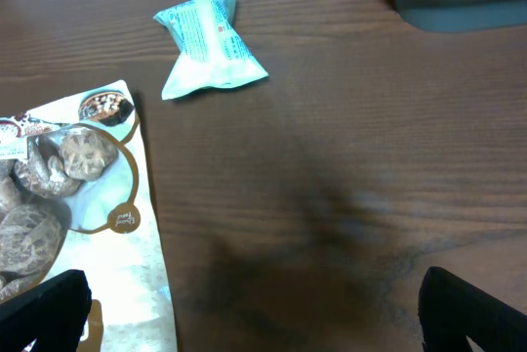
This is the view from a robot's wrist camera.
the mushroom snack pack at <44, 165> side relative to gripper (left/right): Left.
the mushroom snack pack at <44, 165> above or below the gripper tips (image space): Above.
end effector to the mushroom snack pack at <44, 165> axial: 13.4 cm.
